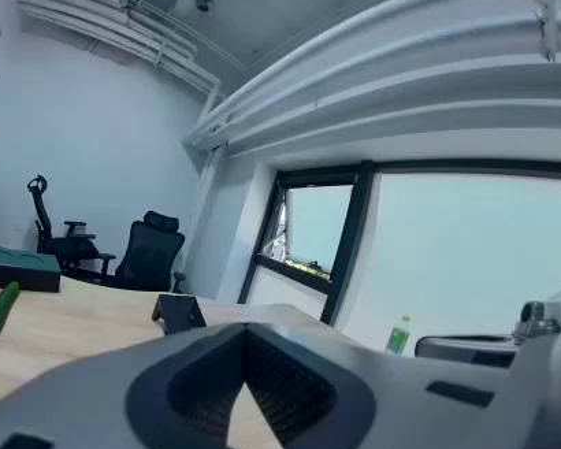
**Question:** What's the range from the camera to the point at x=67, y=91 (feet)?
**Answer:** 4.1

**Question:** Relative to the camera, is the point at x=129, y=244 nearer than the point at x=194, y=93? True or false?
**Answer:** True

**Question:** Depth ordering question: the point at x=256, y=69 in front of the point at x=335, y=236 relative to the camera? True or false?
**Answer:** False

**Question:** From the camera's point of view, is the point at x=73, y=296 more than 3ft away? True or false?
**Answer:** False

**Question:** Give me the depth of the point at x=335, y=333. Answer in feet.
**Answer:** 2.9

